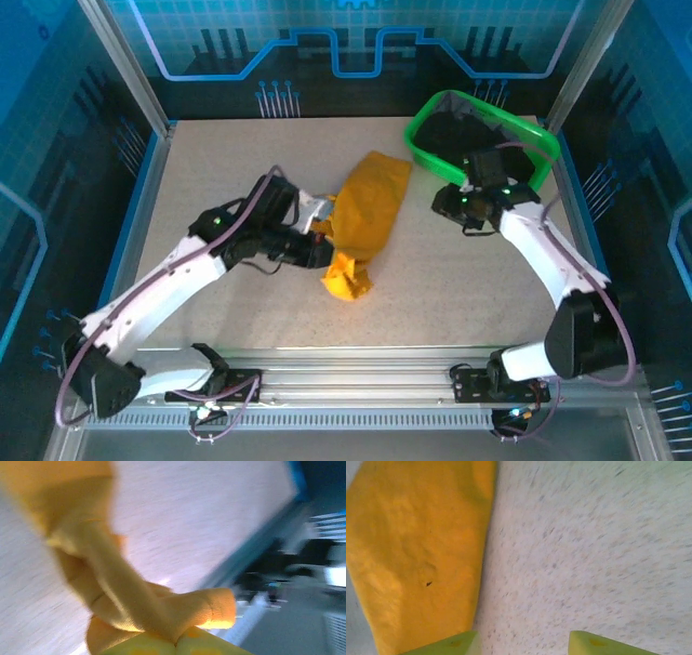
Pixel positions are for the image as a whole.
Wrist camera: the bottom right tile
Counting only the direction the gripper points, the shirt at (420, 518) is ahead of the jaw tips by 18.2 cm.
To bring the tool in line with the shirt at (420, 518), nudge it left.
